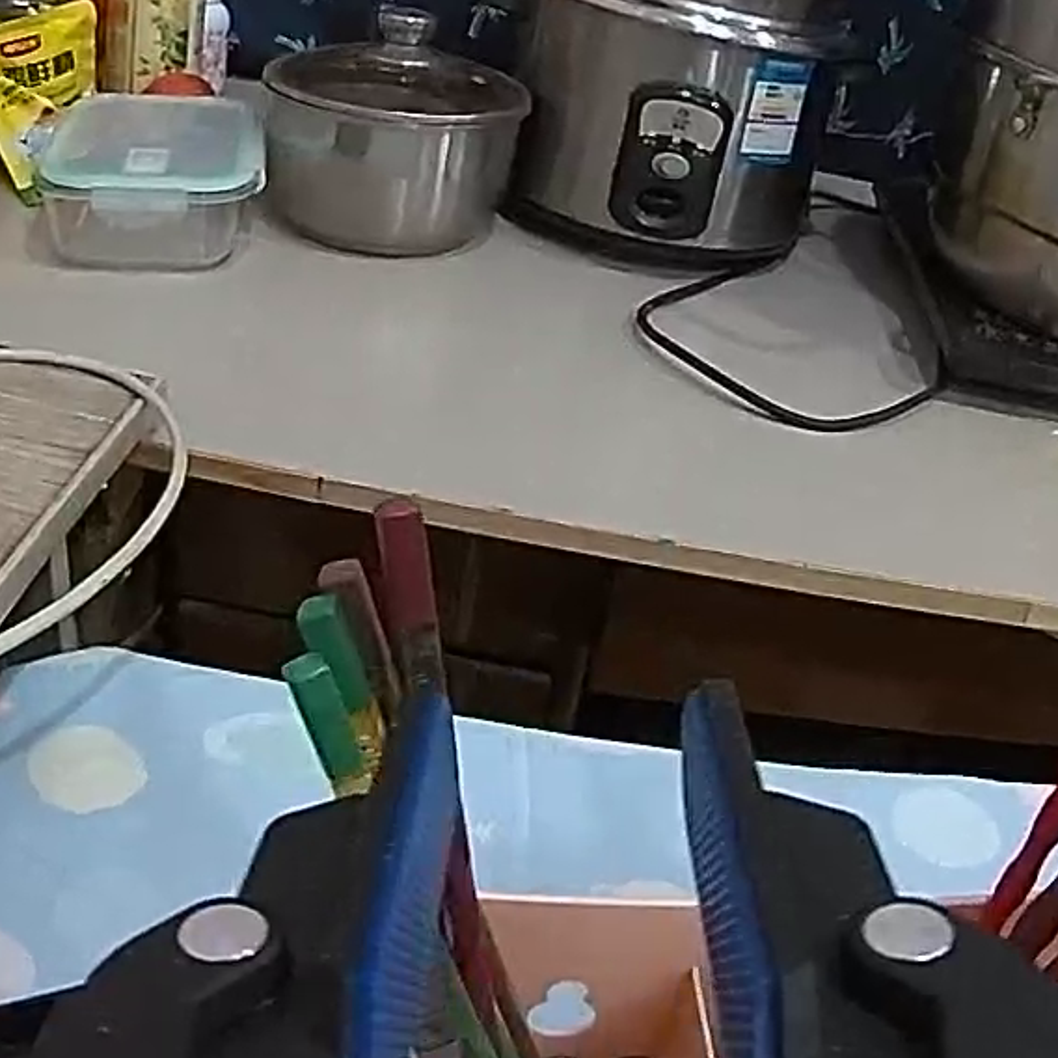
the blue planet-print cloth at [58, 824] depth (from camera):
0.374 m
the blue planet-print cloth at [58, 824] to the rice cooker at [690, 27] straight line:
0.602 m
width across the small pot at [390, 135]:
0.172 m
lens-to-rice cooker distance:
0.726 m
